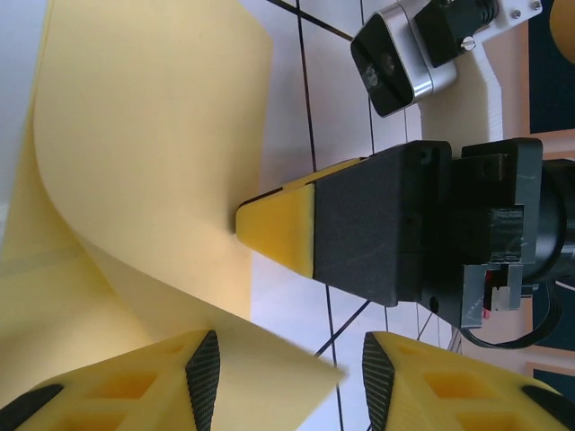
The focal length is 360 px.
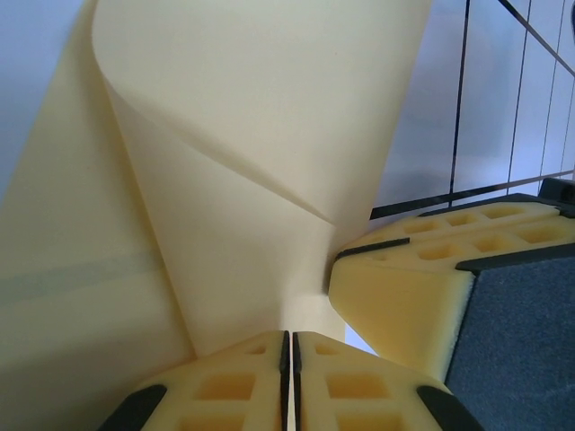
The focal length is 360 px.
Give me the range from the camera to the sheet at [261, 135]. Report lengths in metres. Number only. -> 0.084
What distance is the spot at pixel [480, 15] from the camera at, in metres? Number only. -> 0.167
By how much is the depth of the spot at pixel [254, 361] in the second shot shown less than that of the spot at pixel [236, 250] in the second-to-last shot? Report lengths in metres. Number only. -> 0.084
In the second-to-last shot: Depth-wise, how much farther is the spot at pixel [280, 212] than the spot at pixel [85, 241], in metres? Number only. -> 0.029
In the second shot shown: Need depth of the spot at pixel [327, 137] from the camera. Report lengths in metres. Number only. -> 0.101
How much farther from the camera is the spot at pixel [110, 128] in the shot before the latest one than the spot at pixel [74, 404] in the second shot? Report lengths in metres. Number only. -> 0.048
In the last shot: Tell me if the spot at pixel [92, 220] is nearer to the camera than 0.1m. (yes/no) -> Yes
